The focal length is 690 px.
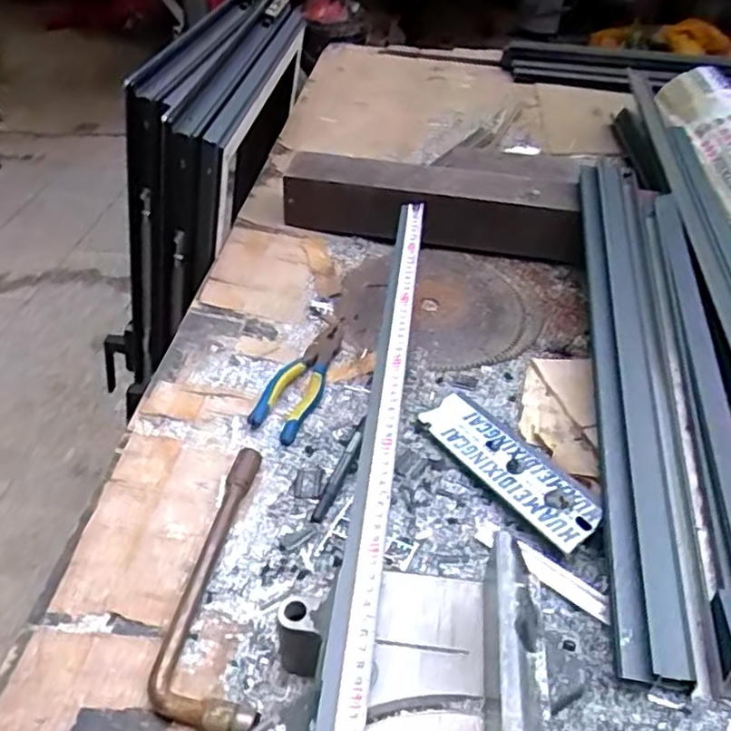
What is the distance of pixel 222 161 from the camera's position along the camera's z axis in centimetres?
83.4

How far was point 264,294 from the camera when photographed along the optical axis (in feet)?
2.866

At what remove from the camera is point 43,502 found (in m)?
1.472

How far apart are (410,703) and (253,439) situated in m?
0.333

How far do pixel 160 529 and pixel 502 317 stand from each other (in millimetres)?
480

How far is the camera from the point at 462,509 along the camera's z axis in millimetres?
641

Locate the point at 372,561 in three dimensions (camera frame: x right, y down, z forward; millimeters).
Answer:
(5, 134, 467)

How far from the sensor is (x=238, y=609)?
556 millimetres

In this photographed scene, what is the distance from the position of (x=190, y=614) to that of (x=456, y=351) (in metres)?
0.431

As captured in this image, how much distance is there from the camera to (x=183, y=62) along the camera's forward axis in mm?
923

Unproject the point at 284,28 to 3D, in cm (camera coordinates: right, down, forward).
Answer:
(-12.6, -52.3, 106.4)

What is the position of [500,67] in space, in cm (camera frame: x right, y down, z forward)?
(27.7, -61.2, 140.9)

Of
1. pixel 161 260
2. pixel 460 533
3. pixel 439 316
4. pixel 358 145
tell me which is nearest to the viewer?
pixel 460 533

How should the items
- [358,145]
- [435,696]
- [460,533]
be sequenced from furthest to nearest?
[358,145] > [460,533] > [435,696]

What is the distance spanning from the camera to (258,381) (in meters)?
0.759

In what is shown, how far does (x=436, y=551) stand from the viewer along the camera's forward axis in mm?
608

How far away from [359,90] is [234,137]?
23.05 inches

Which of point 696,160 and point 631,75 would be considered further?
point 631,75

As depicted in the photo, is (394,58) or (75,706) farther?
(394,58)

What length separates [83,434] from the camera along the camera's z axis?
1.621m

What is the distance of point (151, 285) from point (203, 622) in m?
0.619

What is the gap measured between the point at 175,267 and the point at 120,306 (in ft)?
3.723
